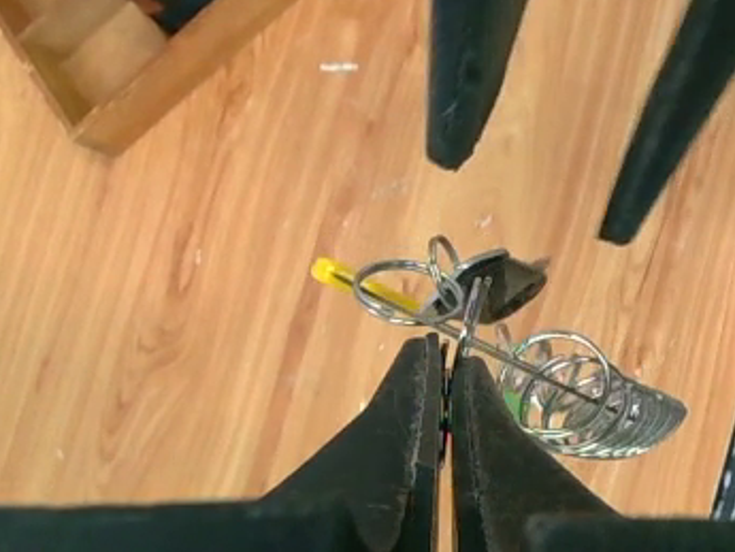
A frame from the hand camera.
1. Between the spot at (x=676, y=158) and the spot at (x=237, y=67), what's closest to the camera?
the spot at (x=676, y=158)
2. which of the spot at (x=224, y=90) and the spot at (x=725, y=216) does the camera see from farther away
the spot at (x=224, y=90)
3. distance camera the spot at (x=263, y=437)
about 54.0cm
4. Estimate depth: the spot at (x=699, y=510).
about 44.7cm
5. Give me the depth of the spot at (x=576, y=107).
about 49.4cm
